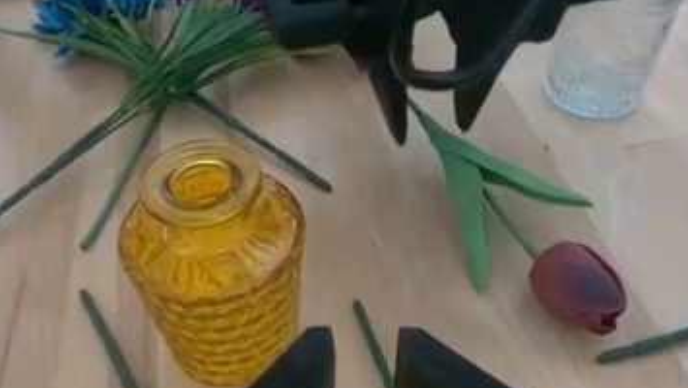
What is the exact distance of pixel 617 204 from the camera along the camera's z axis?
0.36m

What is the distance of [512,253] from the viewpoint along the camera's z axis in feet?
1.09

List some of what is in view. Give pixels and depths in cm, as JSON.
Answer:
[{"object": "dark red tulip", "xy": [576, 284], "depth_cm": 28.8}]

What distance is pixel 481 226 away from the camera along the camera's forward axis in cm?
33.4

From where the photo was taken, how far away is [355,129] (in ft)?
1.34

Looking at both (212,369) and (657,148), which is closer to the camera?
(212,369)

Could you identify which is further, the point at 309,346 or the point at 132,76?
the point at 132,76

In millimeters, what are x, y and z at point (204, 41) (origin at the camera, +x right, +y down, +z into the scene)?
(-92, -99, 414)

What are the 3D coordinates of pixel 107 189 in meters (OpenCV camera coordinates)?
(-0.141, -0.003, 0.365)

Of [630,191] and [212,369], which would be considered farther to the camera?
[630,191]

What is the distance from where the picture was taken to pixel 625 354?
285 millimetres

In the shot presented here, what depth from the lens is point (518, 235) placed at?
339mm

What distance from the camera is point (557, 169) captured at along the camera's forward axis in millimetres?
380

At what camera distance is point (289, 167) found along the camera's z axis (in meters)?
0.38

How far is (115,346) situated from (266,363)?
0.252 feet

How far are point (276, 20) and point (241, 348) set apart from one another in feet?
0.49

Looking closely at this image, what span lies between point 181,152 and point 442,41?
0.30 m

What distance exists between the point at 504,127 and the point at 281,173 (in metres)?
0.15
